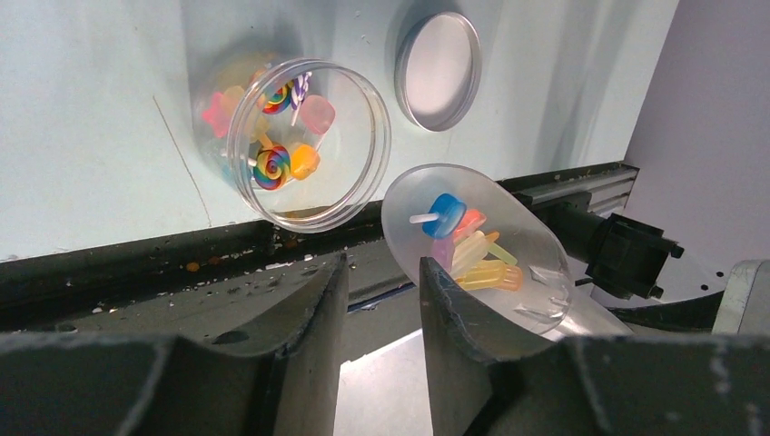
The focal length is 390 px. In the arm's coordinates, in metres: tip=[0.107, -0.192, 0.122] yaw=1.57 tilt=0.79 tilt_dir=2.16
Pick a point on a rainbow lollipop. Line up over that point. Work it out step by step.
Rainbow lollipop: pixel (273, 161)
Spot straight below the gripper: (263, 184)
Error right in the picture ~ 0.009 m
Error up in the picture ~ 0.012 m
Picture right, in the arm's axes = (cos(yaw), sin(yaw)) = (cos(1.57), sin(1.57)) = (0.001, 1.000)
Picture up, in the arm's axes = (-sin(yaw), cos(yaw)) = (-1.000, 0.001)
Move = error right * picture right + error up * picture up = 0.009 * (0.001, 1.000) + 0.012 * (-1.000, 0.001) = (-0.012, 0.009) m
New position = tip + move = (0.107, -0.192) + (-0.012, 0.009) = (0.095, -0.183) m
Distance to move = sqrt((-0.012)**2 + 0.009**2) = 0.015 m
Lined up already (within 0.02 m)? 0.015 < 0.02, so yes
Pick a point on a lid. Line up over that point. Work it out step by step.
Lid: pixel (439, 56)
Spot straight below the gripper: (263, 184)
Error right in the picture ~ 0.156 m
Error up in the picture ~ 0.058 m
Picture right, in the arm's axes = (cos(yaw), sin(yaw)) = (cos(1.57), sin(1.57)) = (0.001, 1.000)
Picture up, in the arm's axes = (-sin(yaw), cos(yaw)) = (-1.000, 0.001)
Move = error right * picture right + error up * picture up = 0.156 * (0.001, 1.000) + 0.058 * (-1.000, 0.001) = (-0.058, 0.156) m
New position = tip + move = (0.107, -0.192) + (-0.058, 0.156) = (0.049, -0.036) m
Distance to move = sqrt((-0.058)**2 + 0.156**2) = 0.166 m
Lined up already (within 0.02 m)? 0.166 >= 0.02, so no
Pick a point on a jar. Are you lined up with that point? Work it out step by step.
Jar: pixel (301, 156)
Spot straight below the gripper: (263, 184)
Error right in the picture ~ 0.028 m
Error up in the picture ~ 0.009 m
Picture right, in the arm's axes = (cos(yaw), sin(yaw)) = (cos(1.57), sin(1.57)) = (0.001, 1.000)
Picture up, in the arm's axes = (-sin(yaw), cos(yaw)) = (-1.000, 0.001)
Move = error right * picture right + error up * picture up = 0.028 * (0.001, 1.000) + 0.009 * (-1.000, 0.001) = (-0.009, 0.028) m
New position = tip + move = (0.107, -0.192) + (-0.009, 0.028) = (0.098, -0.164) m
Distance to move = sqrt((-0.009)**2 + 0.028**2) = 0.029 m
Lined up (within 0.02 m)? 0.029 >= 0.02, so no
